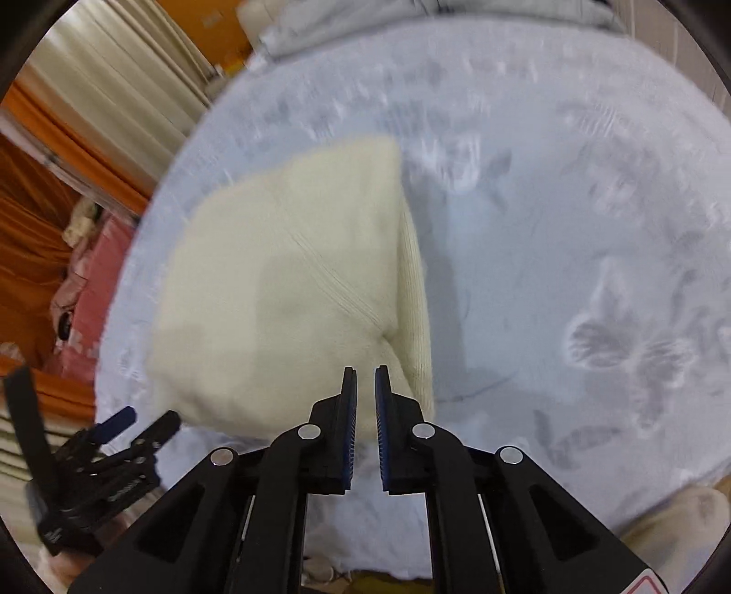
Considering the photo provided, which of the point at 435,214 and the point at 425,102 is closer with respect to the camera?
the point at 435,214

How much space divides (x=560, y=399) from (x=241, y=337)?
0.224 metres

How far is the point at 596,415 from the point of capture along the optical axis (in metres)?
0.137

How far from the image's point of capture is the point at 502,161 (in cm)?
23.7

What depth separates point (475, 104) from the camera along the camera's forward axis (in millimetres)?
283

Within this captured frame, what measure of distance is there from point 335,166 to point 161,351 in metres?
0.218

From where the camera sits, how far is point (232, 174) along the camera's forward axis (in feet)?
1.316

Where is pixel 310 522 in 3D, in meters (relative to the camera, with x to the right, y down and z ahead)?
(-0.046, 0.174, 0.177)

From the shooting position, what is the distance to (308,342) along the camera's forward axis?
16.7cm

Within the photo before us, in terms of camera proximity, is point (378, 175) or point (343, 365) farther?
point (378, 175)

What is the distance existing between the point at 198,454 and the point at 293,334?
20.3cm

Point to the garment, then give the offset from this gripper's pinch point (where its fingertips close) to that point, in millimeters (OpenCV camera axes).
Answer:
(292, 292), offset (-49, -46, 50)

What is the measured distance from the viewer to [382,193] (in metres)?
0.188

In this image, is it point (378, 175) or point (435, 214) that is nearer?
point (378, 175)

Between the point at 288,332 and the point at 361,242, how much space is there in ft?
0.238

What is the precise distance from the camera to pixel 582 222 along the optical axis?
0.187 metres

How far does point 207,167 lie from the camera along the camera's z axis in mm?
465

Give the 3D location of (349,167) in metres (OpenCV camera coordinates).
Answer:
(-0.014, -0.113, 0.211)
